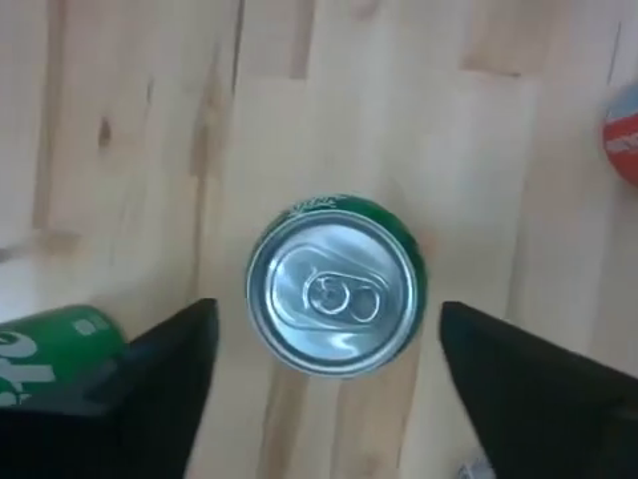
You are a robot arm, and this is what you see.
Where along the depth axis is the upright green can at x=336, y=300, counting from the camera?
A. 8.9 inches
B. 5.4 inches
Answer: B
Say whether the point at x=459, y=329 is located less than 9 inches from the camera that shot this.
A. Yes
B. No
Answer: A
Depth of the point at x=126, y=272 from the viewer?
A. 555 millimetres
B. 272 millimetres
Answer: B
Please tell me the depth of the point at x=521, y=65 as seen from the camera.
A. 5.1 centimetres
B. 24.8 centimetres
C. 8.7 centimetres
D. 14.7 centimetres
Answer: B
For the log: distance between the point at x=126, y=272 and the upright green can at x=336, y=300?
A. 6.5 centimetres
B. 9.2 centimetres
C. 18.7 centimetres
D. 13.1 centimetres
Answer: C
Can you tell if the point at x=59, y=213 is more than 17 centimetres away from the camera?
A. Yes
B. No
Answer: A
